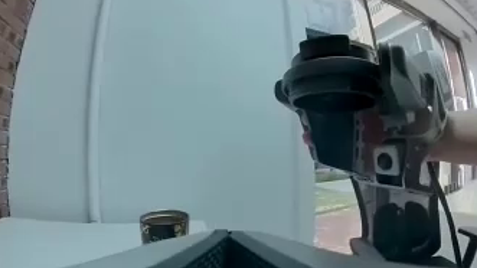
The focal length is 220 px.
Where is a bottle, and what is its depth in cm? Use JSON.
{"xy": [165, 225], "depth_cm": 31.0}
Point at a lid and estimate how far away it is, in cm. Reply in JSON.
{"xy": [335, 74], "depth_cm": 14.4}
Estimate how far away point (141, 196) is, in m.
0.808
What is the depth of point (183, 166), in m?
0.861
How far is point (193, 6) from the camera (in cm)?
94.2
